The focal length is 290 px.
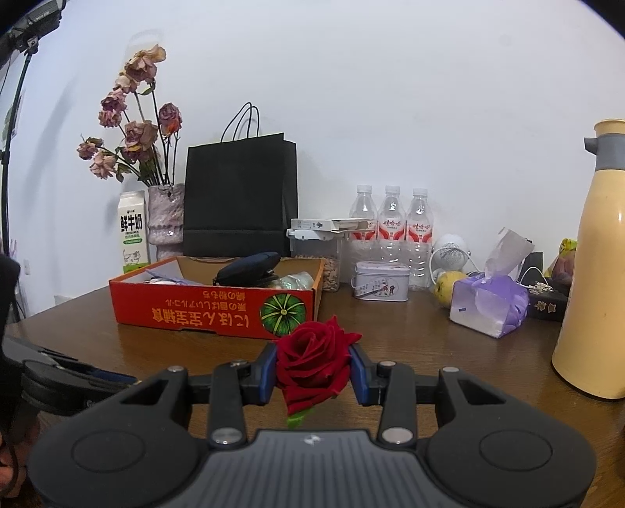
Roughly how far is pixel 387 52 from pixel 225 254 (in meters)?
0.63

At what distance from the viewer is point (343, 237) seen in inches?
22.35

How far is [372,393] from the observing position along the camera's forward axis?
0.10m

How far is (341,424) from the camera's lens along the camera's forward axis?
0.22 m

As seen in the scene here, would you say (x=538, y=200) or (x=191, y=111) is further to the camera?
(x=191, y=111)

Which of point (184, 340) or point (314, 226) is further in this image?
point (314, 226)

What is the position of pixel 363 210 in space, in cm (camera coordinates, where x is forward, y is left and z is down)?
(60.5, -10.8, -15.5)

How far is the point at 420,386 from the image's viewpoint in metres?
0.09

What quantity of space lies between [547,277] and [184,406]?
744 millimetres

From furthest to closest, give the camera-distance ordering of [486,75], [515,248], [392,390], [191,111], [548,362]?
[191,111], [486,75], [515,248], [548,362], [392,390]

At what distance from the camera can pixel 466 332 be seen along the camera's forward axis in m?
0.39

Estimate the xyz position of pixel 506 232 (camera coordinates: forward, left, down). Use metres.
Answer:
(0.352, -0.280, -0.073)

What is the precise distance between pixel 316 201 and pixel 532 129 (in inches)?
23.38

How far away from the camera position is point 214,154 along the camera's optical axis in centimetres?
57.2

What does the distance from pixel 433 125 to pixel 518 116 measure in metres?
0.24

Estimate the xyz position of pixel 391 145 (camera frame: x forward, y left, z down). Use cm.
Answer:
(59.1, -17.7, -31.0)

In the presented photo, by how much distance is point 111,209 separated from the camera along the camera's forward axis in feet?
2.60

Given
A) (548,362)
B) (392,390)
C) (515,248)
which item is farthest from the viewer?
(515,248)

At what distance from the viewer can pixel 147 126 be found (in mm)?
493

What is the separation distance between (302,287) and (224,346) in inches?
6.40

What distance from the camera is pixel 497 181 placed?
0.55 meters

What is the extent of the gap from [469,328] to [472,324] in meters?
0.01
